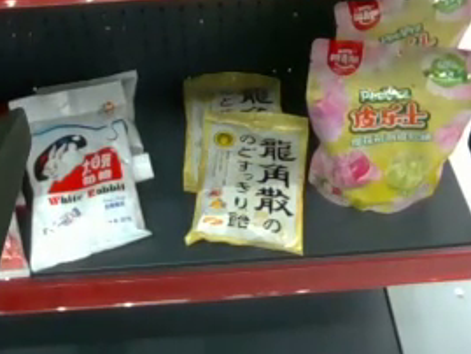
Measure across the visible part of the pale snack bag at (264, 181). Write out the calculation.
Actual size ≈ 12.3 cm
Edges: (201, 175), (303, 185)
Size in pixels = sqrt((303 - 201)^2 + (185 - 175)^2) = 102 px
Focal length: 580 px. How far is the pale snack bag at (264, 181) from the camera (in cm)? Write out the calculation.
Depth = focal length * actual size / size in pixels = 580 * 12.3 / 102 = 69.9 cm
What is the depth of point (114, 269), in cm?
64.1
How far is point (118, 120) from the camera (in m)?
0.72
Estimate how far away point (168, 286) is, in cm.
65.2
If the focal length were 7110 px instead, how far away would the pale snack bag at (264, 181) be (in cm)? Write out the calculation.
Depth = focal length * actual size / size in pixels = 7110 * 12.3 / 102 = 857.4 cm
